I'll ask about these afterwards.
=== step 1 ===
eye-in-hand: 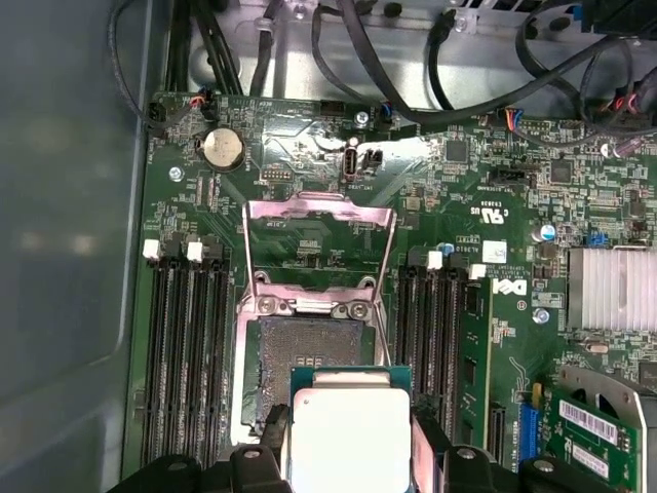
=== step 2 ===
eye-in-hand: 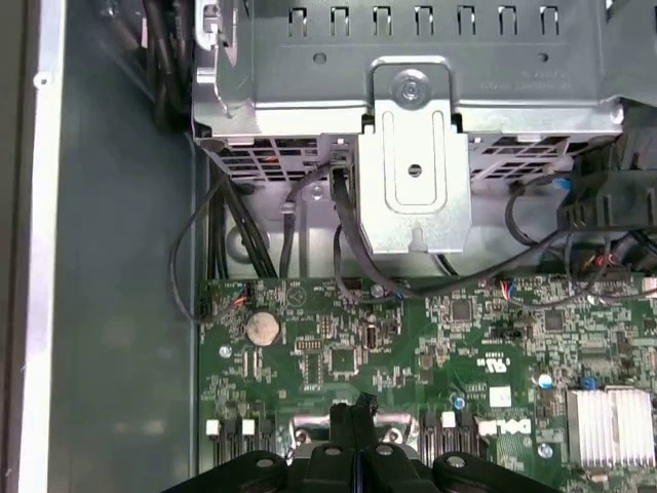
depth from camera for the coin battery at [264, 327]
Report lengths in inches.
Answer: 9.7
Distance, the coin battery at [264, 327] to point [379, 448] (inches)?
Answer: 5.7
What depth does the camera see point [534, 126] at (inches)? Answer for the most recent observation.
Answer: 7.1
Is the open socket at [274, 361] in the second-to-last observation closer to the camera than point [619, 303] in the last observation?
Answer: Yes.
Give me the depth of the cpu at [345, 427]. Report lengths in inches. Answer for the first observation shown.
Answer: 5.7
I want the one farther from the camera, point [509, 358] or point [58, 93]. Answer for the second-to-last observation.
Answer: point [509, 358]
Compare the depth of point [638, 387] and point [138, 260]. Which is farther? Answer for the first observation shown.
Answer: point [138, 260]
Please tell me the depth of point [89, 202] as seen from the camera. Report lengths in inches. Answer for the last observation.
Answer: 5.3
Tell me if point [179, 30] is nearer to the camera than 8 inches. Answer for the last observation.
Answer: Yes.
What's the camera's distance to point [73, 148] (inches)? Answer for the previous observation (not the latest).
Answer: 5.9
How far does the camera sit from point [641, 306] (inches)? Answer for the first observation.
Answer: 8.2
